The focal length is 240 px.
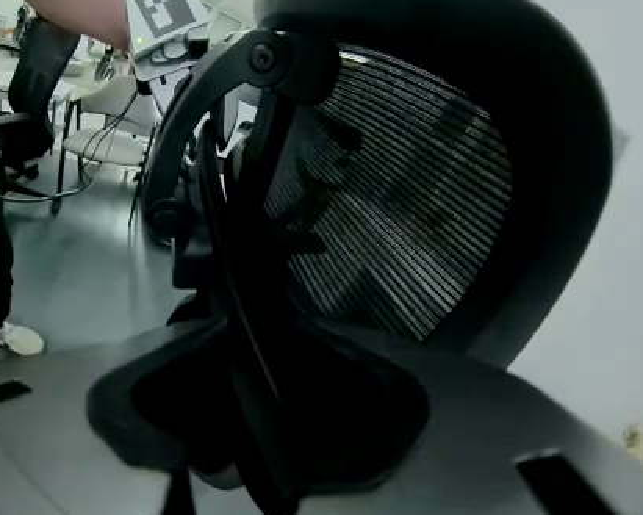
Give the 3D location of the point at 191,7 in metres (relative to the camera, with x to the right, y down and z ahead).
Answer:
(-0.122, -0.257, 0.132)

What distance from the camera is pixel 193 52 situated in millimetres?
165

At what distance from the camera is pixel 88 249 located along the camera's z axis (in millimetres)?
850

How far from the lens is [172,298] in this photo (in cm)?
104.1

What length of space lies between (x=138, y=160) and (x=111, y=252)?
52.7cm

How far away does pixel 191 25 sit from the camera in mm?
143

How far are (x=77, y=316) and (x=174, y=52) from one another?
1113mm

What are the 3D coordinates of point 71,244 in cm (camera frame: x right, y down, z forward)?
(-124.3, 1.3, 78.9)

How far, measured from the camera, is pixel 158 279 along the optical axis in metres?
1.05

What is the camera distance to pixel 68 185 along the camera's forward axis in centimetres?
90.2

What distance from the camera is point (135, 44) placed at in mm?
122

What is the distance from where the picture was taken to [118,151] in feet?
2.80

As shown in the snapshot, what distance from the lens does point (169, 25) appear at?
5.13 inches

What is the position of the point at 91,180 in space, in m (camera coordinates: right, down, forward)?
(-1.550, -0.451, 1.065)

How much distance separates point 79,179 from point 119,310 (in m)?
1.05
